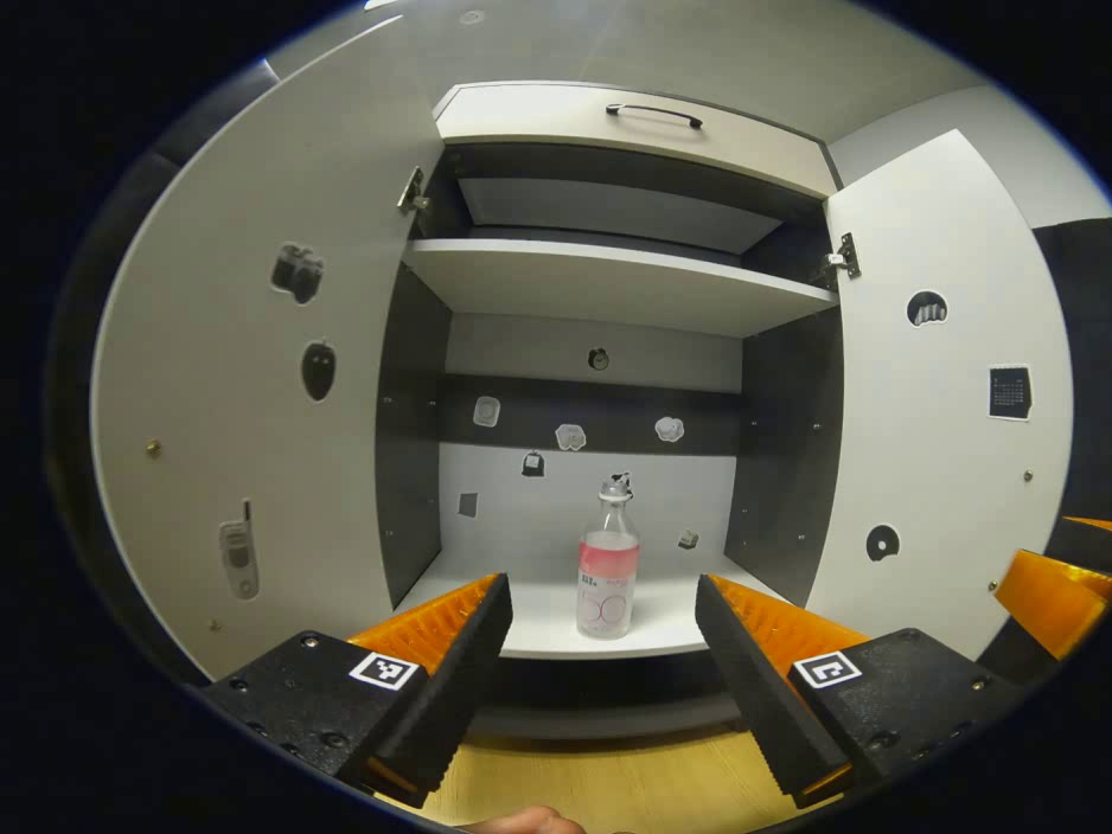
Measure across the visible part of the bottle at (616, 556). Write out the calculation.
Real span ≈ 5.7 cm
Edge pixels: (578, 554), (638, 558)
Span in the image = √((638 - 578)² + (558 - 554)²) = 60 px
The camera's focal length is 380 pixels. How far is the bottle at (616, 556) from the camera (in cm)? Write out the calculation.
Distance from the camera = focal length · real span / span in the image = 380 · 5.7 / 60 = 36.1 cm
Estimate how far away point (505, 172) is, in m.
0.389
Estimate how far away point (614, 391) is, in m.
0.564
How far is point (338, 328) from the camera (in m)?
0.207
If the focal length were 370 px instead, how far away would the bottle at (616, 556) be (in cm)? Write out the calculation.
Distance from the camera = focal length · real span / span in the image = 370 · 5.7 / 60 = 35.1 cm
